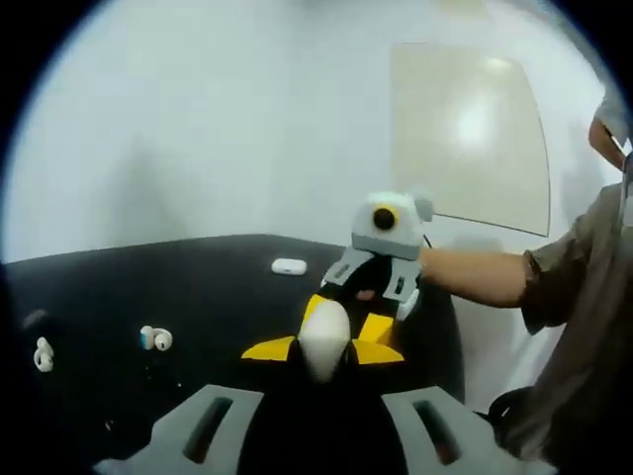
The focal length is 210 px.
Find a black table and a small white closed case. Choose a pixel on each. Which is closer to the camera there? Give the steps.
Black table: pixel (198, 287), depth ≈ 23.7 cm
Small white closed case: pixel (289, 265), depth ≈ 35.2 cm
Depths: 23.7 < 35.2
Closer: black table
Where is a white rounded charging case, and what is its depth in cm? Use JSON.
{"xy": [324, 341], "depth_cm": 11.1}
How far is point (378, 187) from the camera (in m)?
0.649
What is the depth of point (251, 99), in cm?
62.6
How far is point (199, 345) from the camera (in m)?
0.128
